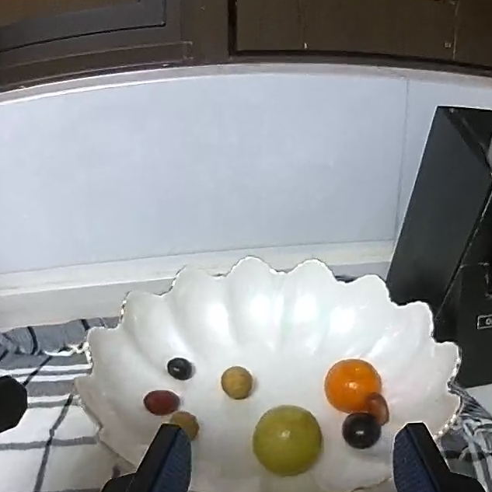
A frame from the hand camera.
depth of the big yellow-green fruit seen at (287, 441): 31 cm
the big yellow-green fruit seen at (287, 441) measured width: 5 cm
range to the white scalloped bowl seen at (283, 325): 46 cm
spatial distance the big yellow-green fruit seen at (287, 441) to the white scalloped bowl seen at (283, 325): 17 cm
